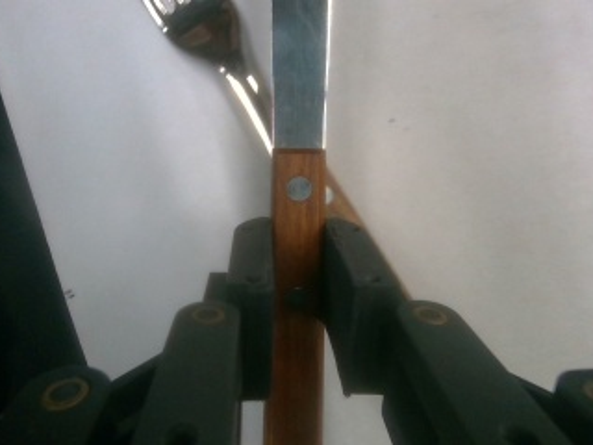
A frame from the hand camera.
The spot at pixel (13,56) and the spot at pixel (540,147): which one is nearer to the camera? the spot at pixel (13,56)
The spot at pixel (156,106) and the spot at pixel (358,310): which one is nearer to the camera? the spot at pixel (358,310)
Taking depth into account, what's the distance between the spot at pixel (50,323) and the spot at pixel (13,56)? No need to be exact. about 9 cm
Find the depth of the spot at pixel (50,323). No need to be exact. about 13 cm
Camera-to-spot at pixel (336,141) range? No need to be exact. about 13 cm
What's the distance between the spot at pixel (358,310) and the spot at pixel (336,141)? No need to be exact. about 7 cm
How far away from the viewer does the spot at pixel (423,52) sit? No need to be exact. about 14 cm
